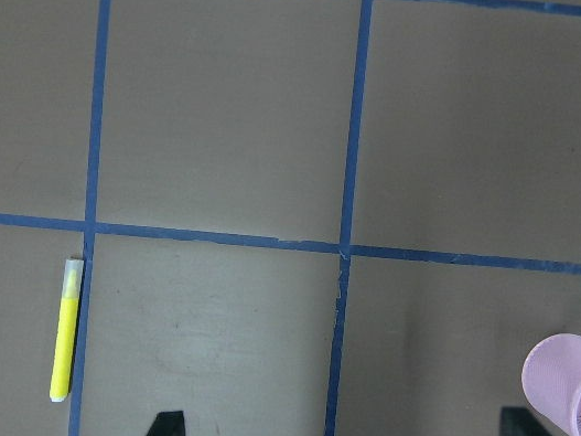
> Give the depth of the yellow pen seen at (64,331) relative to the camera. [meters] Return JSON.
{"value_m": 0.47}
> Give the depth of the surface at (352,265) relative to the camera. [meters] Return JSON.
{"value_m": 0.48}
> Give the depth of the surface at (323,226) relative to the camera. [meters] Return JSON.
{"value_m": 0.48}
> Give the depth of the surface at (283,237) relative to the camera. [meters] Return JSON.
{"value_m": 0.48}
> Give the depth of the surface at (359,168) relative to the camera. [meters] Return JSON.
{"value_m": 0.47}
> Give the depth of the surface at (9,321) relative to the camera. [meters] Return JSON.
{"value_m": 0.48}
